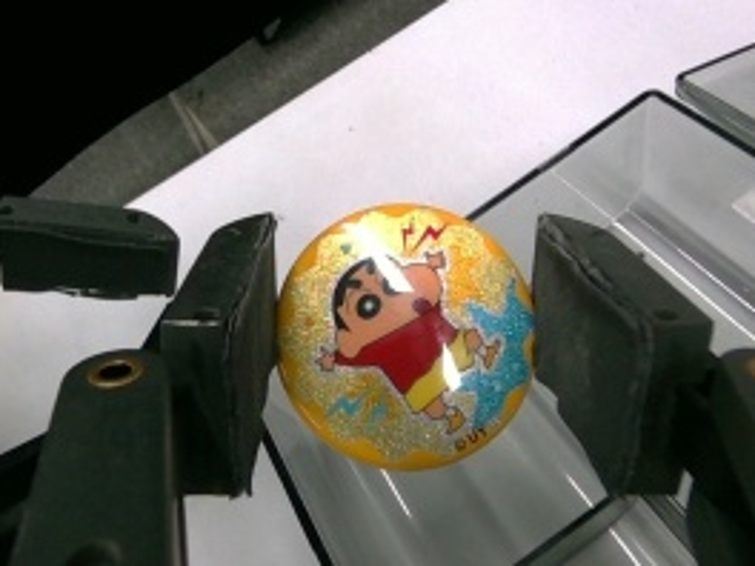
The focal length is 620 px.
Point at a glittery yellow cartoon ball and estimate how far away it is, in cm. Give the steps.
Position in the image: (404, 315)
Opposite edges: (406, 204), (406, 467)
Size in the image = 467 - 204 = 263 px
True size ~ 3.8 cm
Depth = focal length * true size / size in the image = 620 * 3.8 / 263 = 9.0 cm
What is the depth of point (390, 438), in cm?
8.5
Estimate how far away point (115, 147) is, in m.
1.29
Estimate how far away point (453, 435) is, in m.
0.09
